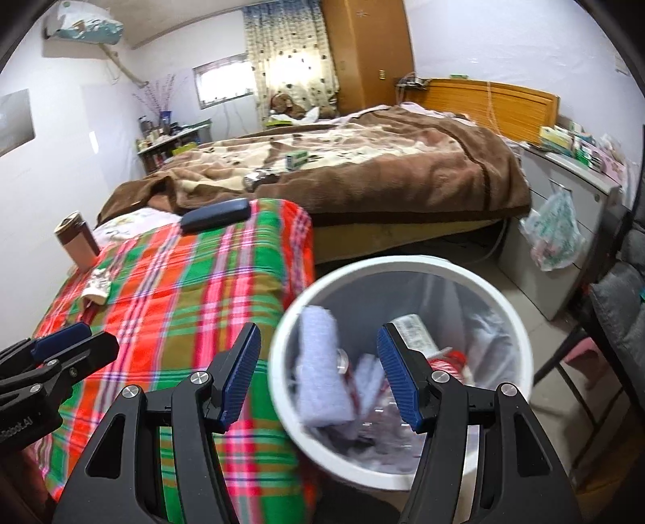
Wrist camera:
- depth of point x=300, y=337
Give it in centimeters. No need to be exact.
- That's 21 cm.
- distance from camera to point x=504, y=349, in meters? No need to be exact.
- About 0.18 m from the camera.
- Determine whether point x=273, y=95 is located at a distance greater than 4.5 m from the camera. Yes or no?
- no
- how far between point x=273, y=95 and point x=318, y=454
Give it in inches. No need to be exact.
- Straight line: 107 in.
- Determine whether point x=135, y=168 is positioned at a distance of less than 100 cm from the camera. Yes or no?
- no
